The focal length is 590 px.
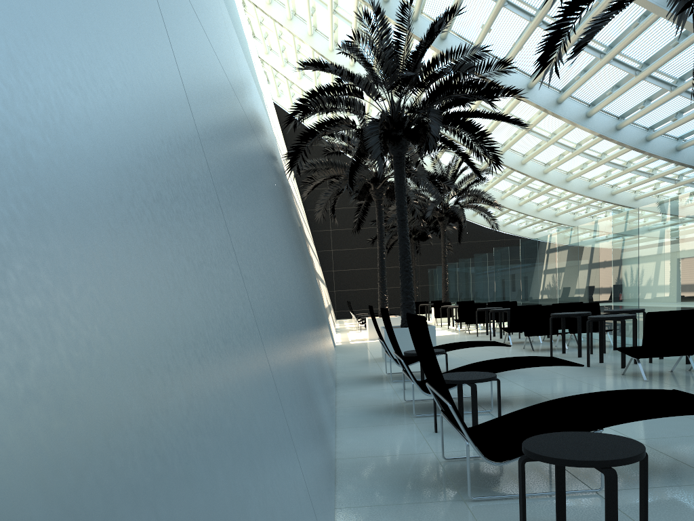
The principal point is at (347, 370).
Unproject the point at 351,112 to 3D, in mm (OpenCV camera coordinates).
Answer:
(83, -4829, 11088)

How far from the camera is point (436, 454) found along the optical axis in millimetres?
4735

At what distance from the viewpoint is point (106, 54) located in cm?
142

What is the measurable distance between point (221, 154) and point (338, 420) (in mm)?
3642

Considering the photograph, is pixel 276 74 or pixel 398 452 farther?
pixel 276 74

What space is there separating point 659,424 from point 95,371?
544 centimetres

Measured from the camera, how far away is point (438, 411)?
21.2ft

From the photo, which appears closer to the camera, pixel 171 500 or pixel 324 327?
pixel 171 500

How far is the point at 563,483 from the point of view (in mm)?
3188

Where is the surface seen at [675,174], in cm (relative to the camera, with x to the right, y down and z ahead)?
(1145, -682, 2060)

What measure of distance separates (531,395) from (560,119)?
13.5m

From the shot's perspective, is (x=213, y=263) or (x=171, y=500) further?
(x=213, y=263)

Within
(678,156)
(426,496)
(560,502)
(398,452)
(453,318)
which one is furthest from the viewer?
(453,318)

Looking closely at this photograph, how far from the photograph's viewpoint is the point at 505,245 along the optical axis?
119ft

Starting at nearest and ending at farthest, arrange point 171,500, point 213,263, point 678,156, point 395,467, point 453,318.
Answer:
point 171,500, point 213,263, point 395,467, point 678,156, point 453,318

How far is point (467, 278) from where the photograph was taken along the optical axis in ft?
83.4

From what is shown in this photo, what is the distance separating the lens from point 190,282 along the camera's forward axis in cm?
161

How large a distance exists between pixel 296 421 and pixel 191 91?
1.62m

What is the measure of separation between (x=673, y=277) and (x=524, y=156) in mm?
14827

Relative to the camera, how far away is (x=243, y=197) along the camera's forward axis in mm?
3572

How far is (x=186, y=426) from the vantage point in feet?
4.00

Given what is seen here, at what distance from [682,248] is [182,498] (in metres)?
10.9

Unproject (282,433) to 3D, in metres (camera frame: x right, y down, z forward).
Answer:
(-0.27, 0.26, 2.46)
